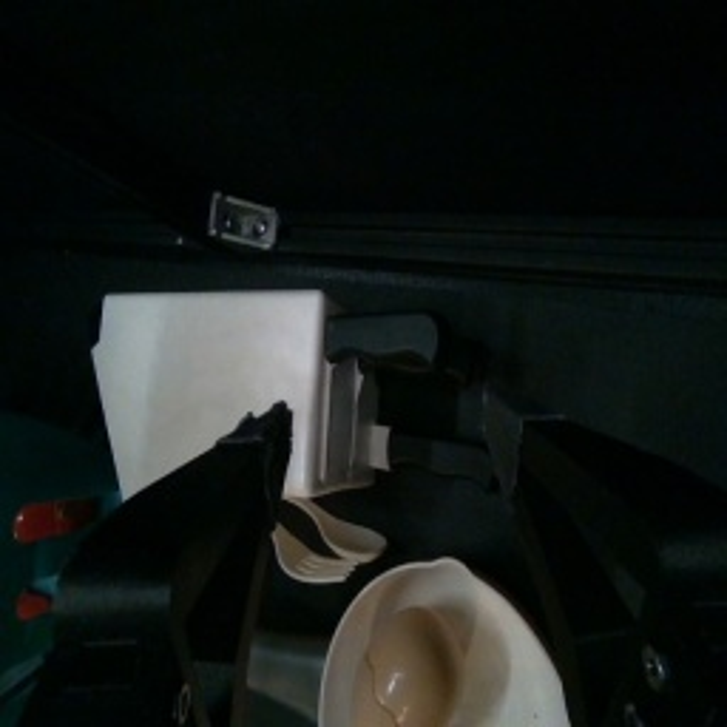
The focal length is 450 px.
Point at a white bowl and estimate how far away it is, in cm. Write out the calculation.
Pixel: (504, 674)
Edges: (333, 643), (538, 643)
Size in the image = 538 - 333 = 205 px
Actual size: about 9.1 cm
Depth = focal length * actual size / size in the image = 450 * 9.1 / 205 = 20.0 cm
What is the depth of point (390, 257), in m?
0.24
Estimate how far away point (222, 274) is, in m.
0.31
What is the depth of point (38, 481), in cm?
25.5
